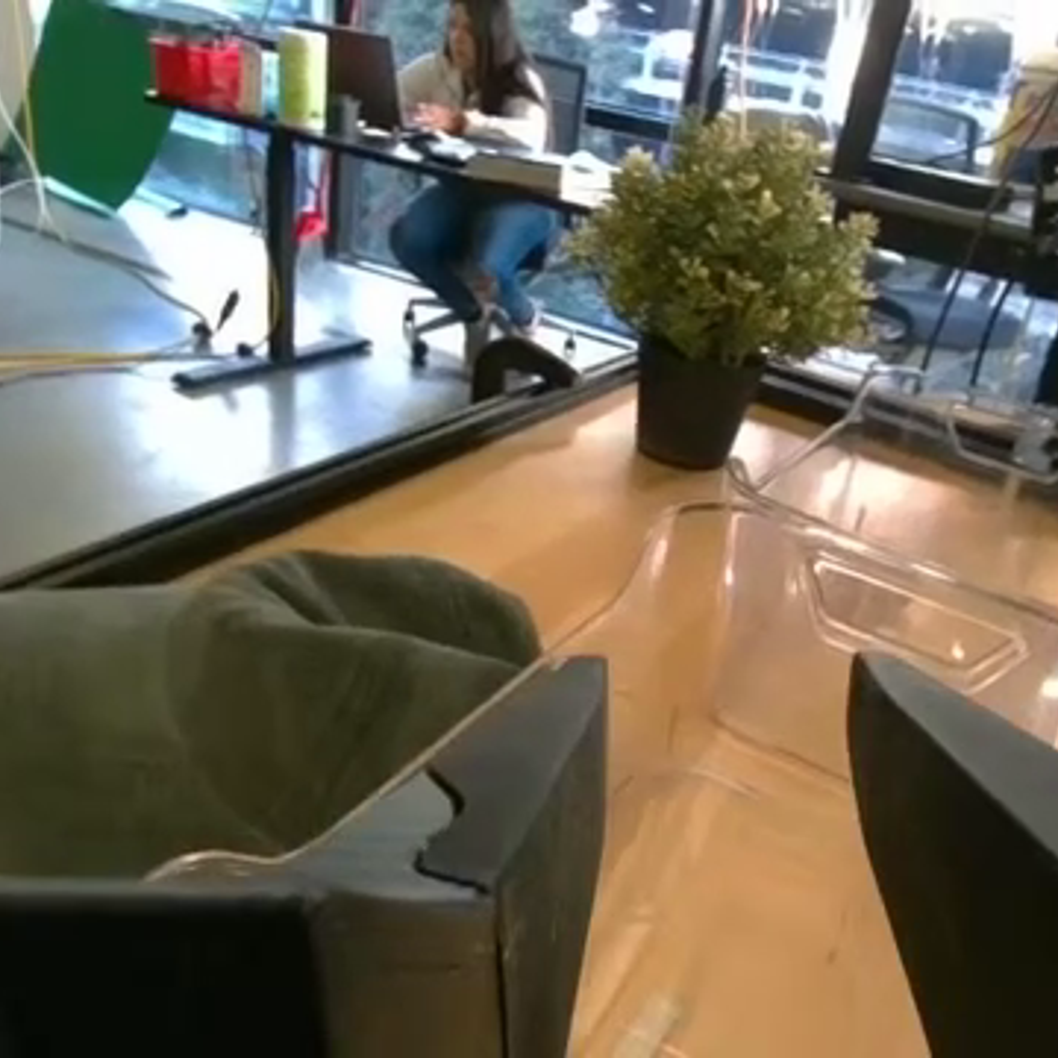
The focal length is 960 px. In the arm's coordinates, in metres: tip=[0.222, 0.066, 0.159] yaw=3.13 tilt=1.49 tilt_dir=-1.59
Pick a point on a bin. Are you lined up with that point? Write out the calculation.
Bin: at (933, 621)
Spot straight below the gripper: below the picture
Offset right in the picture ~ 0.106 m
Offset up in the picture ~ 0.197 m
Picture right, in the arm's axes = (cos(yaw), sin(yaw)) = (cos(3.13), sin(3.13)) = (-1.000, 0.012)
Picture up, in the arm's axes = (-sin(yaw), cos(yaw)) = (-0.012, -1.000)
Move = offset right * picture right + offset up * picture up = 0.106 * (-1.000, 0.012) + 0.197 * (-0.012, -1.000) = (-0.108, -0.196) m
Goal = tip + move = (0.222, 0.066) + (-0.108, -0.196) = (0.114, -0.130) m
Length of the move = sqrt((-0.108)**2 + (-0.196)**2) = 0.224 m
Lined up (within 0.02 m)? 0.224 >= 0.02, so no
